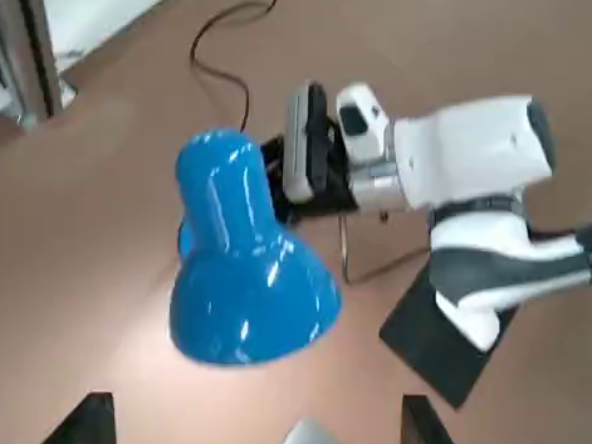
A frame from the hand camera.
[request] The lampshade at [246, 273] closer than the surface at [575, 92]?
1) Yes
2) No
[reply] 1
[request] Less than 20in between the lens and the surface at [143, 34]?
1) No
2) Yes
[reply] 1
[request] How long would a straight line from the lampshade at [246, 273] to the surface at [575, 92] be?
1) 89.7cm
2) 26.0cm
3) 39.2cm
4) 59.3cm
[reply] 1
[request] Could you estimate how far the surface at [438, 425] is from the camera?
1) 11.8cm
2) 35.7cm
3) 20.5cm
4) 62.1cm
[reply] 1
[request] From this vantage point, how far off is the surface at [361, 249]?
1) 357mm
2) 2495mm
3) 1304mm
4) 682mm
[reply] 4
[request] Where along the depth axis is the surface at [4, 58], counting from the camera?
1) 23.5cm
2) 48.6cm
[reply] 2
